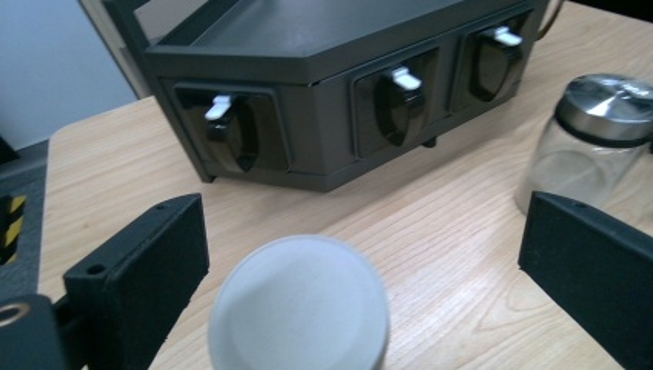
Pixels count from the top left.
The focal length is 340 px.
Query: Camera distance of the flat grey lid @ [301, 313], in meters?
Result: Approximately 0.102 meters.
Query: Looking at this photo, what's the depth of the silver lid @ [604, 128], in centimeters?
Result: Approximately 19.7 centimeters.
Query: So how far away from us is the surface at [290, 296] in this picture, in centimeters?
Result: Approximately 10.7 centimeters.
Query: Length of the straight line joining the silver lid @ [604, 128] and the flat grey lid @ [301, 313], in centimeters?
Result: Approximately 21.0 centimeters.
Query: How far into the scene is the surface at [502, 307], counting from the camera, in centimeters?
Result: Approximately 22.0 centimeters.
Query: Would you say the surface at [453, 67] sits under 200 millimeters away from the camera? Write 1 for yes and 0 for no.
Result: 0
